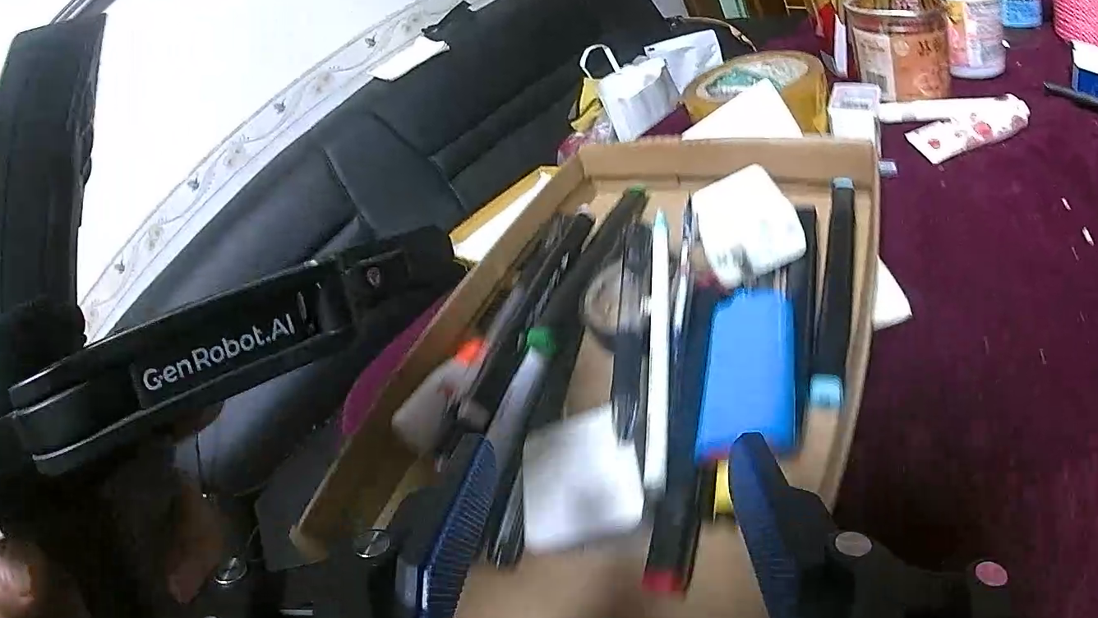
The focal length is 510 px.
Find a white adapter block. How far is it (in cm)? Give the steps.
Location: (751, 223)
Endpoints: (701, 247), (792, 203)
Size in the image = sqrt((792 - 701)**2 + (247 - 203)**2) = 101 px
Real size ~ 4.7 cm
Distance = focal length * real size / size in the image = 510 * 4.7 / 101 = 23.7 cm
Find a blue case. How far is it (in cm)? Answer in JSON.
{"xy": [751, 371], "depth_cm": 17.4}
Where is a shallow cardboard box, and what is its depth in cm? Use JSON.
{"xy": [726, 154], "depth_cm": 29.0}
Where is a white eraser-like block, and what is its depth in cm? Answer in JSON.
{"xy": [583, 478], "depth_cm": 17.5}
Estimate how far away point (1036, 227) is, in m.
0.20
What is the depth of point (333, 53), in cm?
103.7
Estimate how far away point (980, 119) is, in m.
0.26
